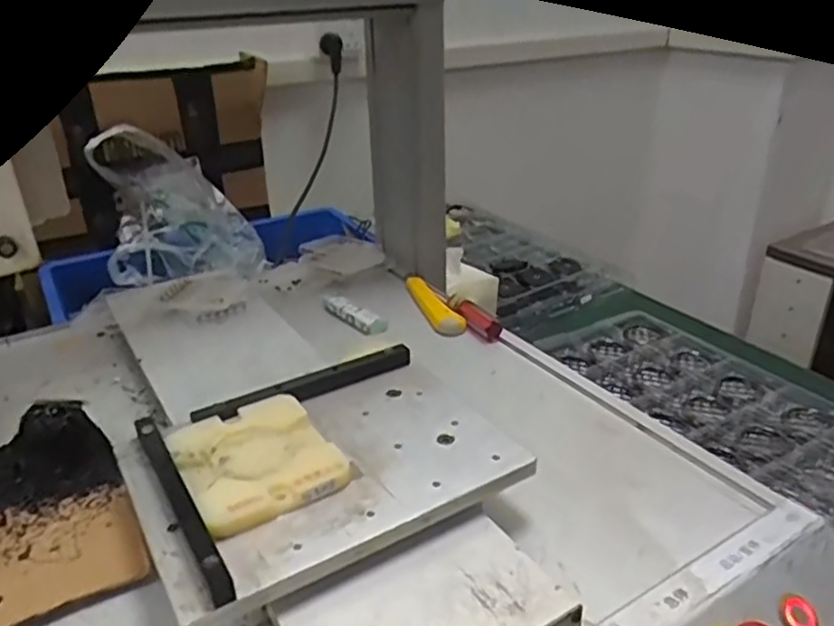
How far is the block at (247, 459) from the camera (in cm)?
38.0
